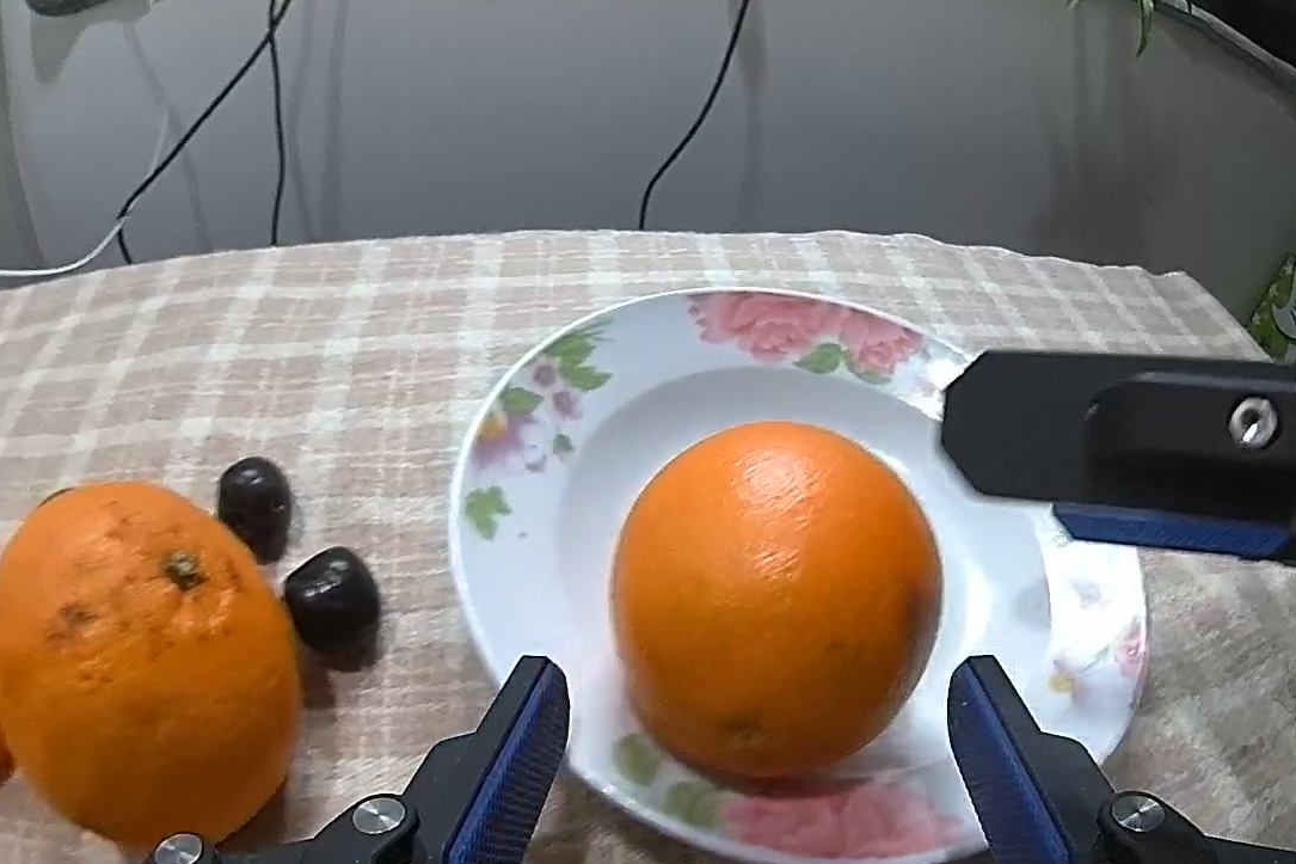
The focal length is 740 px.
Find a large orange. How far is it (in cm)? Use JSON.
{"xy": [777, 600], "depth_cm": 11.1}
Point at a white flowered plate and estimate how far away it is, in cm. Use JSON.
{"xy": [583, 415], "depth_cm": 19.4}
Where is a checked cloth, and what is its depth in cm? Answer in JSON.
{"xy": [177, 355], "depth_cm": 20.3}
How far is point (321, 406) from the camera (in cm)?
20.6
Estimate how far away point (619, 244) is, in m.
0.31
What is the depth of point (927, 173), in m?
0.51
